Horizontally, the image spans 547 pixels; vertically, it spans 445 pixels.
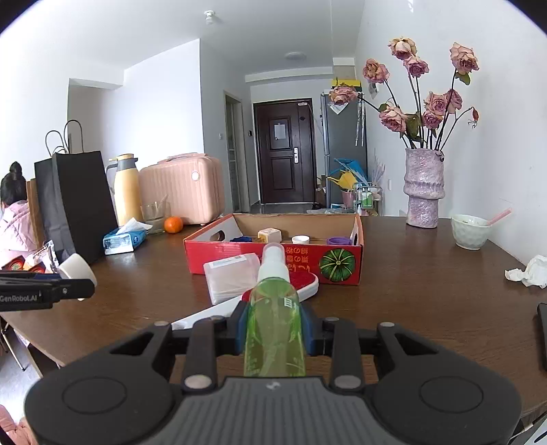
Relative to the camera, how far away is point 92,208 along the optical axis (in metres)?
0.597

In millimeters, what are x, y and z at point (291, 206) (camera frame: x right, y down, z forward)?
(312, -766, 4764)

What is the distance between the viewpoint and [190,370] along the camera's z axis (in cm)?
6.0

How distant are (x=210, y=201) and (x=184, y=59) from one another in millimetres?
2901

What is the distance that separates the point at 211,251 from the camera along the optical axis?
1.464ft

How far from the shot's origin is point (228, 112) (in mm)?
3658

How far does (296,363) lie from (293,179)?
197.44 inches

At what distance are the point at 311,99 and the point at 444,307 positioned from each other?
4.938 metres

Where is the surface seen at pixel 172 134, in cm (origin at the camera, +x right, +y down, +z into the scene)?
(-128.8, -142.7, 280.0)

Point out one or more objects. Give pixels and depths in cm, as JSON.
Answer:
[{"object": "green spray bottle", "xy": [275, 318], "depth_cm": 11.4}]

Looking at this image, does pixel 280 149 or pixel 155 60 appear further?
pixel 280 149

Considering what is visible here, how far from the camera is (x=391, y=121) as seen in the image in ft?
1.654

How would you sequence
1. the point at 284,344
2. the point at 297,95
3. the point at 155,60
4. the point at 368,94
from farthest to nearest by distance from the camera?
1. the point at 297,95
2. the point at 155,60
3. the point at 368,94
4. the point at 284,344

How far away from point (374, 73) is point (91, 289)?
712mm

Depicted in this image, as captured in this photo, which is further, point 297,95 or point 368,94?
point 297,95

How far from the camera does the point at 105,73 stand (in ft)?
7.494

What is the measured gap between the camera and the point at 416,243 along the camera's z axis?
0.551 metres

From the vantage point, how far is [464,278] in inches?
14.51
